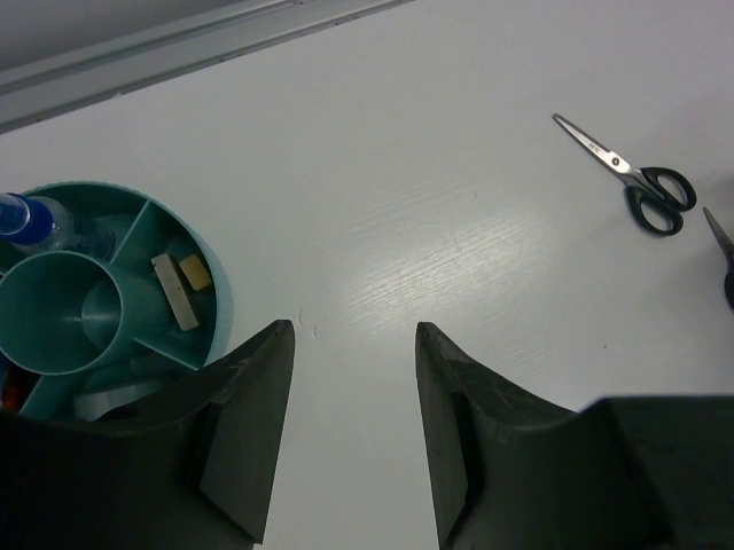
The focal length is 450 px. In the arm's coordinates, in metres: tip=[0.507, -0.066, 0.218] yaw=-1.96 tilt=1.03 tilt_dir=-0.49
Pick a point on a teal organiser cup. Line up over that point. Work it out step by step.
Teal organiser cup: pixel (80, 308)
Spot straight below the gripper: (321, 337)
Offset right in the picture ~ -0.162 m
Offset up in the picture ~ 0.019 m
Picture right, in the arm's axes = (cos(yaw), sin(yaw)) = (cos(-1.96), sin(-1.96)) = (-0.379, -0.925)
Picture up, in the arm's axes = (-sin(yaw), cos(yaw)) = (0.925, -0.379)
Move = offset right * picture right + offset up * picture up = -0.162 * (-0.379, -0.925) + 0.019 * (0.925, -0.379) = (0.079, 0.143) m
Target = tip + move = (0.507, -0.066) + (0.079, 0.143) = (0.586, 0.077) m
Length of the move = sqrt(0.079**2 + 0.143**2) = 0.163 m
Lined up already (within 0.02 m)? 0.163 >= 0.02, so no
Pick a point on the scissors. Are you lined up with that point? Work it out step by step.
Scissors: pixel (643, 189)
Spot straight below the gripper: (321, 337)
Offset right in the picture ~ 0.293 m
Offset up in the picture ~ 0.134 m
Picture right, in the arm's axes = (cos(yaw), sin(yaw)) = (cos(-1.96), sin(-1.96)) = (-0.379, -0.925)
Picture up, in the arm's axes = (-sin(yaw), cos(yaw)) = (0.925, -0.379)
Move = offset right * picture right + offset up * picture up = 0.293 * (-0.379, -0.925) + 0.134 * (0.925, -0.379) = (0.013, -0.322) m
Target = tip + move = (0.507, -0.066) + (0.013, -0.322) = (0.520, -0.388) m
Length of the move = sqrt(0.013**2 + (-0.322)**2) = 0.322 m
Lined up (within 0.02 m)? 0.322 >= 0.02, so no
